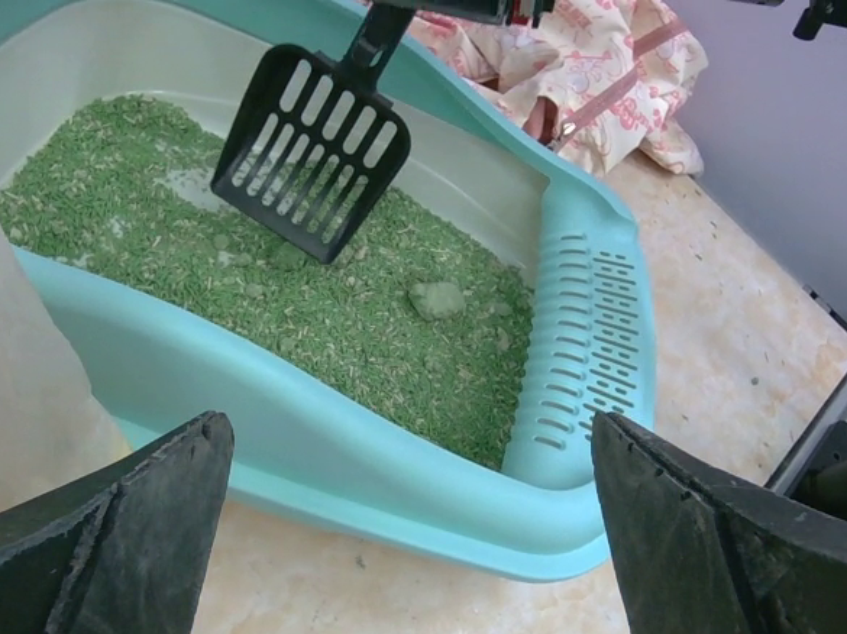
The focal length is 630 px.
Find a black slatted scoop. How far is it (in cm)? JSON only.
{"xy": [316, 144], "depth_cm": 38.6}
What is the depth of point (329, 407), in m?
0.27
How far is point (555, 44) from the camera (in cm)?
61.1
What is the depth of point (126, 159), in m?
0.47
